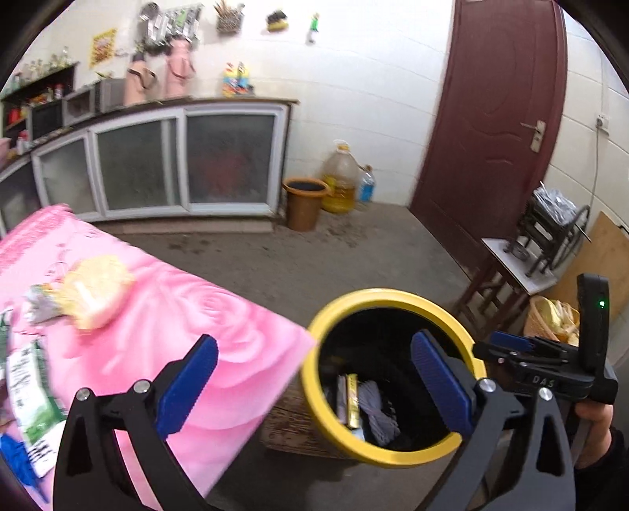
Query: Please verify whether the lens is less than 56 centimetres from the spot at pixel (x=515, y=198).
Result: Nope
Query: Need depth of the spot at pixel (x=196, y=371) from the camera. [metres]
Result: About 0.086 metres
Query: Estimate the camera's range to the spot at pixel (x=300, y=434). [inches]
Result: About 16.2 inches
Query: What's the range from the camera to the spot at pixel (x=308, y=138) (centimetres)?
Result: About 154.8 centimetres
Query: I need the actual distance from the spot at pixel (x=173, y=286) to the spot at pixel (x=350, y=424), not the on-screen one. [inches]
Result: About 15.4 inches
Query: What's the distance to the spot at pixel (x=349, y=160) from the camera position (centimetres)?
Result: About 153.0 centimetres
